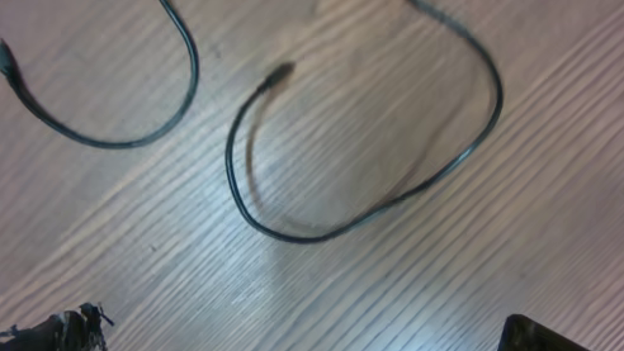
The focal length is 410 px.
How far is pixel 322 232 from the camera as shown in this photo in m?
0.32

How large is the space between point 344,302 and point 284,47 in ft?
0.68

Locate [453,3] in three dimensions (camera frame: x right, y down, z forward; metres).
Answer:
(0.113, -0.138, 0.332)

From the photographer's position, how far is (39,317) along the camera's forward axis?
311 mm

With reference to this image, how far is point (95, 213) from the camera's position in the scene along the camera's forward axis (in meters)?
0.32

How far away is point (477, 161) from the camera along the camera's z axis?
330 mm

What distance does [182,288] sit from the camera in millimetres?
317

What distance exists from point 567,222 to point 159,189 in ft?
1.07

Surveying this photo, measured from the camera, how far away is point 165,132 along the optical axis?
319mm

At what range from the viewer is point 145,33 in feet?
1.05

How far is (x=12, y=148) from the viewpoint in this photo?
0.31 meters

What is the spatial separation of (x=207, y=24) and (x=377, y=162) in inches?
6.80

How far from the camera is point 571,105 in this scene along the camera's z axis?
334 millimetres

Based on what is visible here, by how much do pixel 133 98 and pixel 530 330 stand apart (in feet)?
1.03

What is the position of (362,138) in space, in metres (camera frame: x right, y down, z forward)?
(0.039, -0.029, 0.326)

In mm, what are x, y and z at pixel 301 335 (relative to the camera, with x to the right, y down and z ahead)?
(-9, 125, 320)

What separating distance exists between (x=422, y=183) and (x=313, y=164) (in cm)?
8.7
